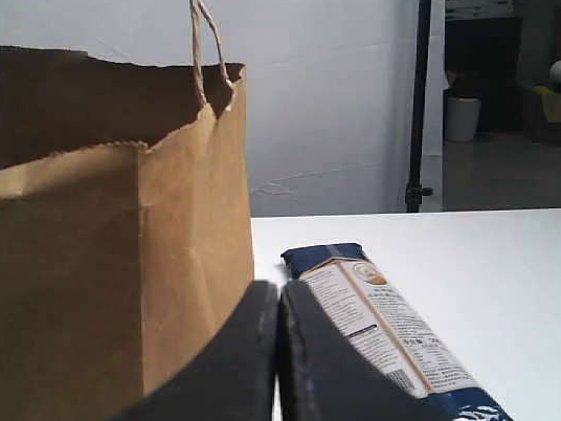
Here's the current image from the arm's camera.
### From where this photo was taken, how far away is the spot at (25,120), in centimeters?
around 37.3 centimeters

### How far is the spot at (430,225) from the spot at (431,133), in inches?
around 13.0 inches

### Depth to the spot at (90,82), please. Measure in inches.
around 14.1 inches

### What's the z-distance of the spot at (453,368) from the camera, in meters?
around 0.410 meters

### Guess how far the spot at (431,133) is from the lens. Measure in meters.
around 0.951 meters

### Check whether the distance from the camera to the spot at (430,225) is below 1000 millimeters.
yes

